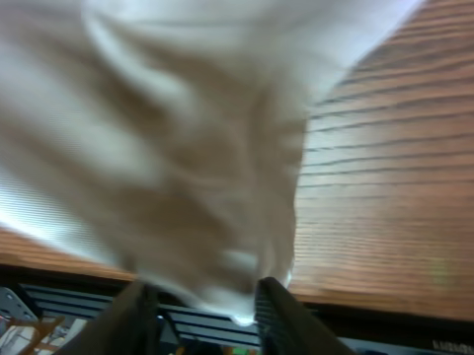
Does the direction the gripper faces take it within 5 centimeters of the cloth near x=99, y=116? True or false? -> false
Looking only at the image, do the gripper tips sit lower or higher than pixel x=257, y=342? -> higher
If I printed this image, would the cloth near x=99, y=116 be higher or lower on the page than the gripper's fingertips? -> higher
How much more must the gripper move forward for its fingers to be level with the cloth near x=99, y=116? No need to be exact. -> 4 inches
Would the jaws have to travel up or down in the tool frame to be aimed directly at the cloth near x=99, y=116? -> up
